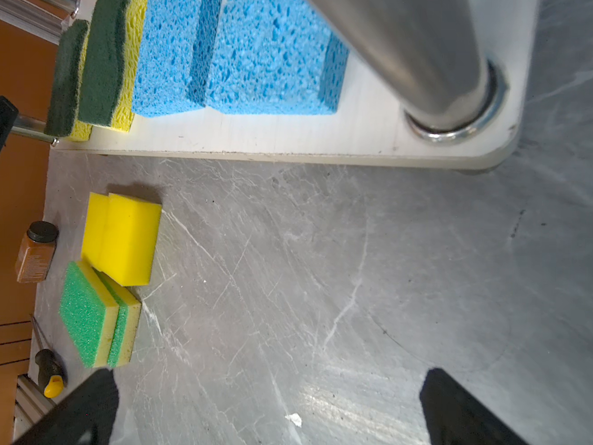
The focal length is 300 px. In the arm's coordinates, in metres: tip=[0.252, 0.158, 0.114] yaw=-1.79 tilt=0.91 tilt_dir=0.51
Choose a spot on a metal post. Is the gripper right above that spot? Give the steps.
Metal post: pixel (392, 0)
Going straight down, the gripper lands at: (387, 329)
Gap right in the image ≈ 0.052 m
Gap up in the image ≈ 0.077 m
Image right, in the arm's axes = (cos(yaw), sin(yaw)) = (cos(-1.79), sin(-1.79)) = (-0.217, -0.976)
Image up, in the arm's axes = (-sin(yaw), cos(yaw)) = (0.976, -0.217)
Move = gap right · image right + gap up · image up = 0.052 · (-0.217, -0.976) + 0.077 · (0.976, -0.217) = (0.064, -0.067) m
Goal = tip + move = (0.252, 0.158) + (0.064, -0.067) = (0.316, 0.091) m
Length of the move = √(0.064² + (-0.067)²) = 0.093 m
Lined up (within 0.02 m)? 0.093 ≥ 0.02, so no
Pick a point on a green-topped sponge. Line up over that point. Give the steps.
Green-topped sponge: pixel (128, 305)
Going straight down, the gripper lands at: (387, 329)
Gap right in the image ≈ -0.279 m
Gap up in the image ≈ -0.007 m, after correcting for the viewing angle (in raw pixels, the point is above the landing spot)
Image right, in the arm's axes = (cos(yaw), sin(yaw)) = (cos(-1.79), sin(-1.79)) = (-0.217, -0.976)
Image up, in the arm's axes = (-sin(yaw), cos(yaw)) = (0.976, -0.217)
Move = gap right · image right + gap up · image up = -0.279 · (-0.217, -0.976) + (-0.007) · (0.976, -0.217) = (0.054, 0.274) m
Goal = tip + move = (0.252, 0.158) + (0.054, 0.274) = (0.306, 0.432) m
Length of the move = √(0.054² + 0.274²) = 0.279 m
Lined up before moving (within 0.02 m)? 0.279 ≥ 0.02, so no
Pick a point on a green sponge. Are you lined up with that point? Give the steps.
Green sponge: pixel (90, 307)
Going straight down, the gripper lands at: (387, 329)
Gap right in the image ≈ -0.305 m
Gap up in the image ≈ -0.007 m, after correcting for the viewing angle (in raw pixels, the point is above the landing spot)
Image right, in the arm's axes = (cos(yaw), sin(yaw)) = (cos(-1.79), sin(-1.79)) = (-0.217, -0.976)
Image up, in the arm's axes = (-sin(yaw), cos(yaw)) = (0.976, -0.217)
Move = gap right · image right + gap up · image up = -0.305 · (-0.217, -0.976) + (-0.007) · (0.976, -0.217) = (0.059, 0.299) m
Goal = tip + move = (0.252, 0.158) + (0.059, 0.299) = (0.311, 0.457) m
Length of the move = √(0.059² + 0.299²) = 0.305 m
Lined up (within 0.02 m)? 0.305 ≥ 0.02, so no
